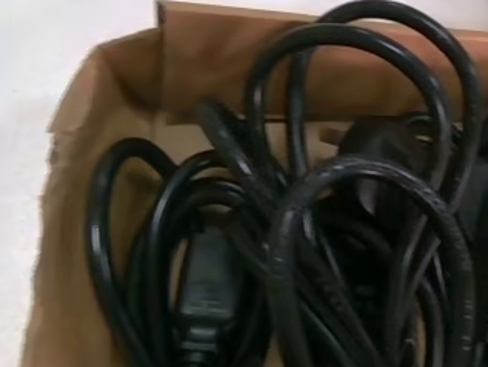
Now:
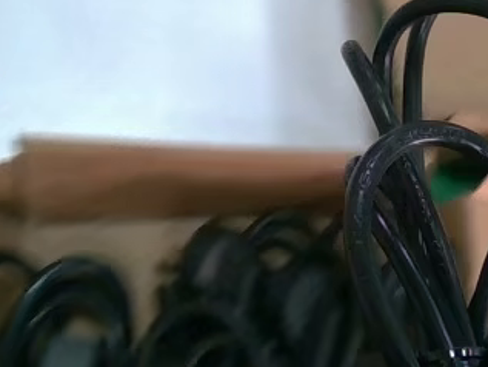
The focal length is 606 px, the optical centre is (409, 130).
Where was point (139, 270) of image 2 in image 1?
hidden
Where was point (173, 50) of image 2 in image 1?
out of view
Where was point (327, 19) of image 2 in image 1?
out of view
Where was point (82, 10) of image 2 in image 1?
out of view
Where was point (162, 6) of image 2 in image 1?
out of view
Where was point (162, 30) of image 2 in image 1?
out of view
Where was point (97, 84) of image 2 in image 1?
out of view
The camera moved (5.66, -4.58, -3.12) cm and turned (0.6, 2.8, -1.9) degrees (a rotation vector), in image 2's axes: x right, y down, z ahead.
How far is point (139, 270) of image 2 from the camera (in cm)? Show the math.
In image 1: hidden, so can't triangulate
Depth by eye: about 27.5 cm
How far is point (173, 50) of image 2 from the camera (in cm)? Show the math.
In image 1: out of view, so can't triangulate
Depth by eye: about 32.2 cm
